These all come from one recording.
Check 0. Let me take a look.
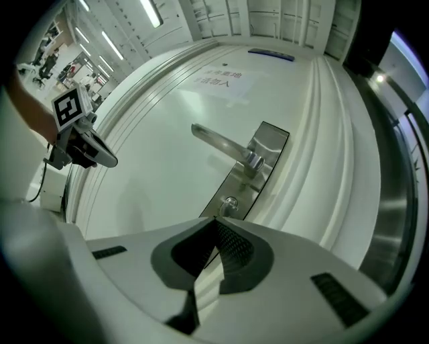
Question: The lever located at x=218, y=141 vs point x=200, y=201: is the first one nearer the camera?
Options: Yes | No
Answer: Yes

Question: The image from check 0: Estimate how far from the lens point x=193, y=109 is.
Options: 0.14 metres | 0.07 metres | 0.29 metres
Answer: 0.29 metres

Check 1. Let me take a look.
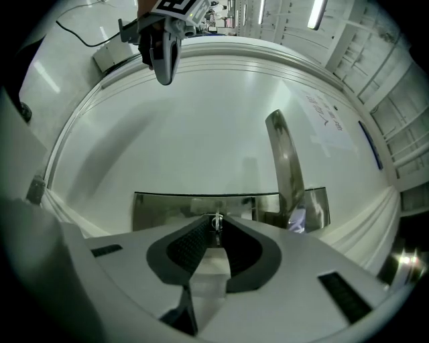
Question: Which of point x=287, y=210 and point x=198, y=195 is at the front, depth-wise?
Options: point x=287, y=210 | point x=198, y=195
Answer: point x=287, y=210

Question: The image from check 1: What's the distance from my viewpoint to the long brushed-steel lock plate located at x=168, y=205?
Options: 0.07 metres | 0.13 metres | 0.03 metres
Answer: 0.13 metres

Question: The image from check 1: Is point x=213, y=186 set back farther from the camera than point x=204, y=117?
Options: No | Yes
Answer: No

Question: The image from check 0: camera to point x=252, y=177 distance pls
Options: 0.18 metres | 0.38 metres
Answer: 0.18 metres

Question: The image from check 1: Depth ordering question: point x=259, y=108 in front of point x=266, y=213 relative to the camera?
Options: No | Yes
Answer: No

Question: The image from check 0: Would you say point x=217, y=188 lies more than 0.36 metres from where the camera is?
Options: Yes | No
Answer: No

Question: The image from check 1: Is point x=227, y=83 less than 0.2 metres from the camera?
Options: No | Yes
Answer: No

